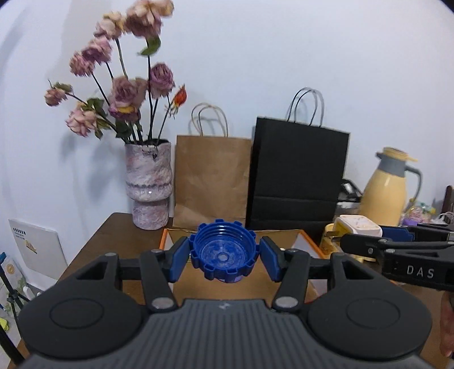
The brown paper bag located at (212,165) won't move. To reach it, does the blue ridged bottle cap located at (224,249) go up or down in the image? up
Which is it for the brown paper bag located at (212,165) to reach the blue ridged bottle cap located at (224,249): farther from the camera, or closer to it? closer
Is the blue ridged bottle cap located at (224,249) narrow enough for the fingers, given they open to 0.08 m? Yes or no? Yes
